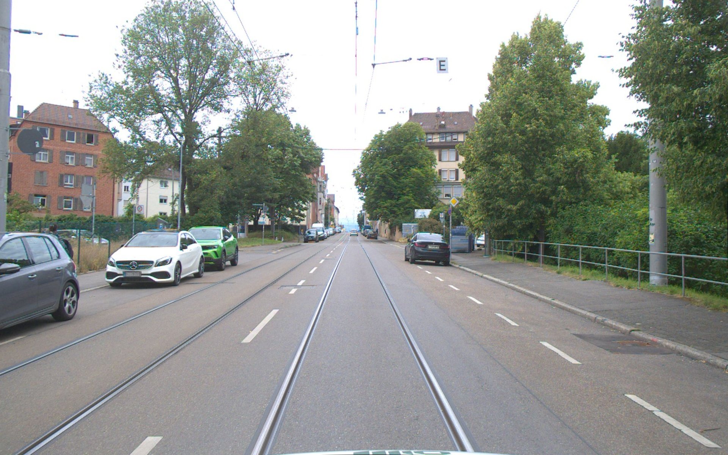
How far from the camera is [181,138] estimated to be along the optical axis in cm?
5234

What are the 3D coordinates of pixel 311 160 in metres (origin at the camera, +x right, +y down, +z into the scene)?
(-7.40, -7.60, 77.54)

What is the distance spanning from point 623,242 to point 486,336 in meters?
12.2

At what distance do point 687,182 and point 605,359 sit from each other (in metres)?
4.63

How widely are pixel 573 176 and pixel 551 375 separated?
1866 cm

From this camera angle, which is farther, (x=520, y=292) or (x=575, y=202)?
(x=575, y=202)

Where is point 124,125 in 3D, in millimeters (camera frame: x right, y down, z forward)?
(-21614, -8292, 54006)

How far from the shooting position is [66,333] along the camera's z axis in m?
8.90

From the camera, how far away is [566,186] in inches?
945

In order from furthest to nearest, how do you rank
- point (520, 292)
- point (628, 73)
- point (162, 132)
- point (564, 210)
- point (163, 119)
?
point (162, 132)
point (163, 119)
point (564, 210)
point (520, 292)
point (628, 73)

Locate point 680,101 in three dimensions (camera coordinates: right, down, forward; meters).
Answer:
(4.96, -1.87, 9.81)

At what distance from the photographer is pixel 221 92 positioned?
165 ft

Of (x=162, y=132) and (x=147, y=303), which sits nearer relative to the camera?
(x=147, y=303)

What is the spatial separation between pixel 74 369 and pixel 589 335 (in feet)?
24.3

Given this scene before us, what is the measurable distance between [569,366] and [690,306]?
19.8 feet

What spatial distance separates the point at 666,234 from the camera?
15.6m

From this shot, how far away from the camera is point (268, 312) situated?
36.4ft

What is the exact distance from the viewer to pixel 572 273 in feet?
64.4

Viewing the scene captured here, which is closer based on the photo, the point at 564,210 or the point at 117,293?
the point at 117,293

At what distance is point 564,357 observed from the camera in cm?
781

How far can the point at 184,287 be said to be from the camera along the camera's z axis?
15865mm

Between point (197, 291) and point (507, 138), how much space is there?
15.2 meters

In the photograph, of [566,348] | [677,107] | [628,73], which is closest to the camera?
[566,348]
